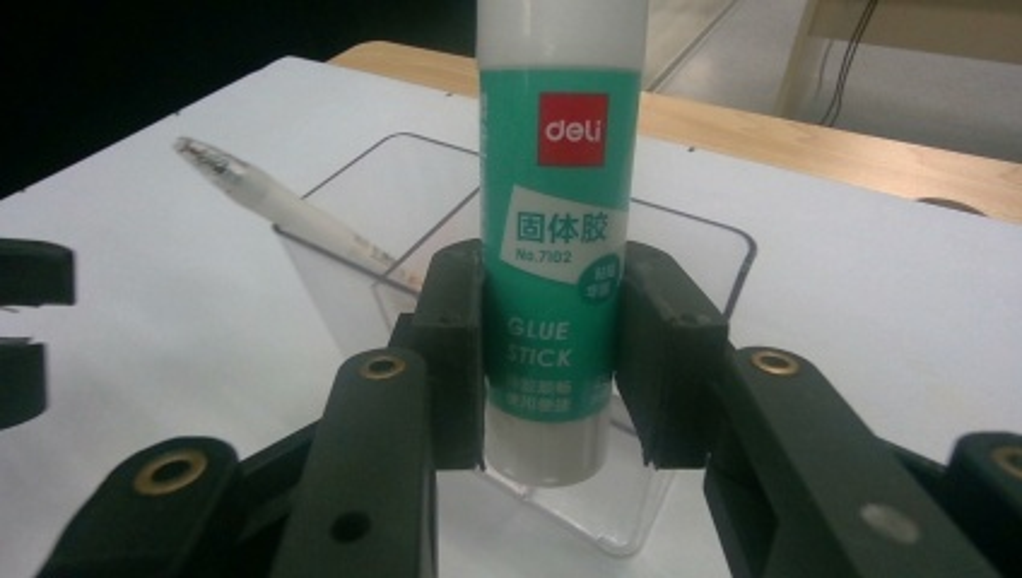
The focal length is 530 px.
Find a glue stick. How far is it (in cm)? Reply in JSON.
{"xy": [562, 46], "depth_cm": 6.4}
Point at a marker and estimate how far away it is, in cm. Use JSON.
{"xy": [254, 189], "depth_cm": 14.3}
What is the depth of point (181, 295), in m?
0.29
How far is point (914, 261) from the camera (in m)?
0.26
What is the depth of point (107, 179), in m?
0.38
